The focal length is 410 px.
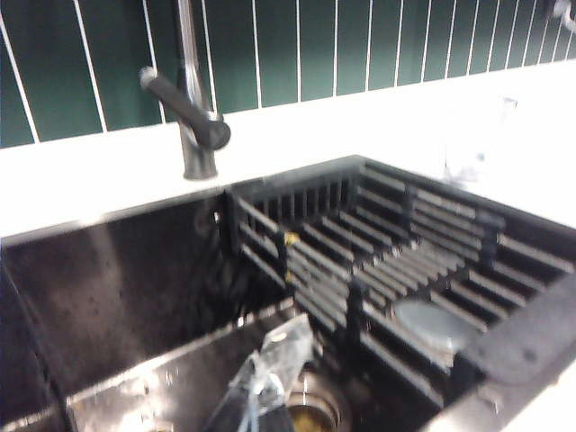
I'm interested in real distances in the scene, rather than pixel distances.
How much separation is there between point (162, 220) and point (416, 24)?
61.4cm

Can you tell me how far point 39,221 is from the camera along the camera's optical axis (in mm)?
434

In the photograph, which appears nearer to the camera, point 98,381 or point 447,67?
point 98,381

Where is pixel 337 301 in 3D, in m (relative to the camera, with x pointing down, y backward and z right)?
(0.075, -0.360, 0.037)

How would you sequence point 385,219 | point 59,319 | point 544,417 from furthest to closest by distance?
point 385,219
point 59,319
point 544,417

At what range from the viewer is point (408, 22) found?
29.95 inches

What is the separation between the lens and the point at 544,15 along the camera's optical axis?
1012 mm

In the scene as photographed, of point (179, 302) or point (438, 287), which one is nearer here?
point (438, 287)

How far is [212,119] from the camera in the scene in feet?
1.479

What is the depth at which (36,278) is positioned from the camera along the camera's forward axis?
401 mm

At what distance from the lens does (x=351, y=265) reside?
462mm

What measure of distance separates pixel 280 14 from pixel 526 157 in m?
0.419

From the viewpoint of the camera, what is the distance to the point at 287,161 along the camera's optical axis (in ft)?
1.968

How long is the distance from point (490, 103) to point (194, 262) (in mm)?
397

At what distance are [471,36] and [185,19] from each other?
2.206 ft

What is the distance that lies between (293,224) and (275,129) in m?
0.196

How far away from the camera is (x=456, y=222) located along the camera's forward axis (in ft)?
1.513

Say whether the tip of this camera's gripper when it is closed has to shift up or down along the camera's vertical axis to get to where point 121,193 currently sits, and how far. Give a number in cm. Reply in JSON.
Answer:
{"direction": "up", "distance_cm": 6.6}

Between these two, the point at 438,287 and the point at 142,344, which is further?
the point at 142,344

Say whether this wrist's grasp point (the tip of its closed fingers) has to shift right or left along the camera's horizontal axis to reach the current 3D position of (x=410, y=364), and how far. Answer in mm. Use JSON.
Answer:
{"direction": "right", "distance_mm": 98}

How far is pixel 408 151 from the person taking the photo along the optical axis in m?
0.638

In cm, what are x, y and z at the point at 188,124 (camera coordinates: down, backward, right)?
(-10.0, -44.1, -11.5)

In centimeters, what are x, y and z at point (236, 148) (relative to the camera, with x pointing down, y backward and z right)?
(-10.6, -63.3, -9.2)

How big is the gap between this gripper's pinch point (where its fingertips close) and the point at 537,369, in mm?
208

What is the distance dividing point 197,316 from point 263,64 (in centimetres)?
38.1

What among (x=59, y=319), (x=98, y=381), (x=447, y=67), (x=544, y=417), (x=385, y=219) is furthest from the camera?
(x=447, y=67)

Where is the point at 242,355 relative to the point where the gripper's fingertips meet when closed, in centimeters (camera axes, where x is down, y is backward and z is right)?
(14.0, -43.2, -5.9)
